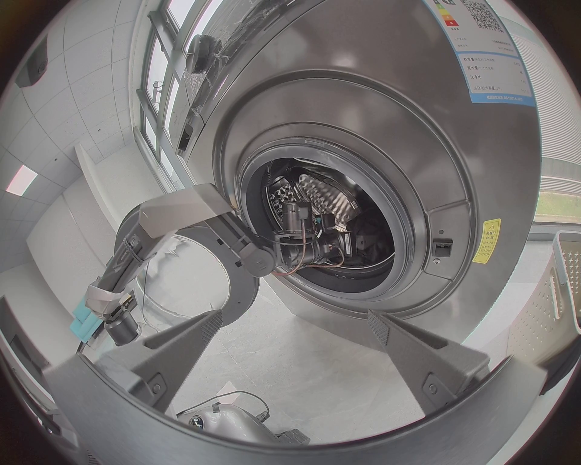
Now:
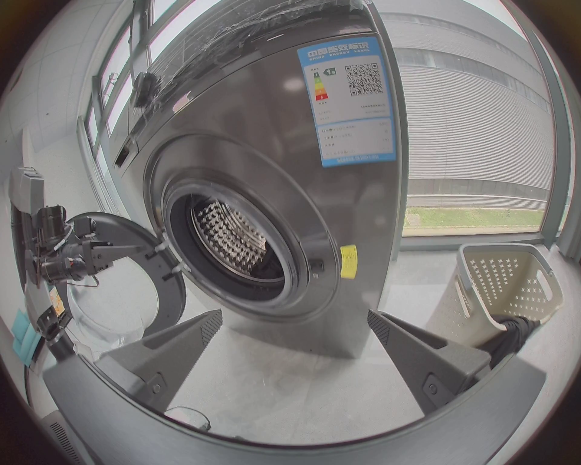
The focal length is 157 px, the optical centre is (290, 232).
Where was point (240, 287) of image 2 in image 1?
[321, 274]
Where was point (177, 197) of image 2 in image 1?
[256, 168]
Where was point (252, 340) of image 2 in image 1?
[321, 331]
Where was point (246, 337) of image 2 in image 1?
[316, 327]
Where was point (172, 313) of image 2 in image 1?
[244, 300]
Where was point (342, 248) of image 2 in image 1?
[486, 223]
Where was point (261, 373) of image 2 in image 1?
[328, 367]
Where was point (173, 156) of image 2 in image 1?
[250, 118]
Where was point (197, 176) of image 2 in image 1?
[284, 135]
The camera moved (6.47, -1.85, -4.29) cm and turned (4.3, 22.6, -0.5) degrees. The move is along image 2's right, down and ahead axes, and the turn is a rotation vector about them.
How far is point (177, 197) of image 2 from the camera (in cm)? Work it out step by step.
In image 1: (256, 168)
Lens distortion: too large to triangulate
Estimated depth ≈ 23.6 cm
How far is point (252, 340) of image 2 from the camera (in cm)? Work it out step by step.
In image 1: (321, 331)
Lens distortion: too large to triangulate
Estimated depth ≈ 57.3 cm
